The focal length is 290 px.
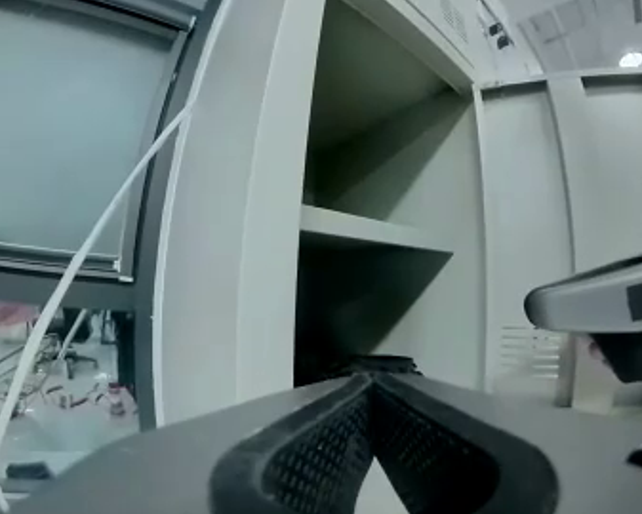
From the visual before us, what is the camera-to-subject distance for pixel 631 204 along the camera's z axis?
0.204m

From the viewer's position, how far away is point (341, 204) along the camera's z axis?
54.3cm

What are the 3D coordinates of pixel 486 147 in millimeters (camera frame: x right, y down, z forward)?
(208, -137, 308)

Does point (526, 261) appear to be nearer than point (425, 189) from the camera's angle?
Yes

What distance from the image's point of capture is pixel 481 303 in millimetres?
312

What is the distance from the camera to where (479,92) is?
29.9cm

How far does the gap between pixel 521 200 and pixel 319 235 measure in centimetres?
24.4

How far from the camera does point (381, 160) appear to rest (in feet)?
1.522

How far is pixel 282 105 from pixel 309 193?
0.468 m

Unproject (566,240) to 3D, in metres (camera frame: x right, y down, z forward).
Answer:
(0.268, -0.011, 0.247)

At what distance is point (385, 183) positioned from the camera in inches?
17.87

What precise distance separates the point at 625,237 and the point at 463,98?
0.900 ft

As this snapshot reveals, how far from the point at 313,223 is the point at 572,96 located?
13.70 inches

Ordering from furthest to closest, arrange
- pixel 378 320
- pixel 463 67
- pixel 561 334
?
pixel 378 320
pixel 463 67
pixel 561 334

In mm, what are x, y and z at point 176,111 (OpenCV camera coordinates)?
(-418, -394, 716)

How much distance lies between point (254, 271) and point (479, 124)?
1.082 ft

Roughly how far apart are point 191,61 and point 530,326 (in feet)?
3.364

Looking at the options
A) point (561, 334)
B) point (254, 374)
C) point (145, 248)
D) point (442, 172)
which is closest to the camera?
point (254, 374)

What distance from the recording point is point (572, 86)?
23.1cm

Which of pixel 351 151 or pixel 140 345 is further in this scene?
pixel 140 345

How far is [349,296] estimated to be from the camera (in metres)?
0.501

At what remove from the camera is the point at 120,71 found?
0.684 meters
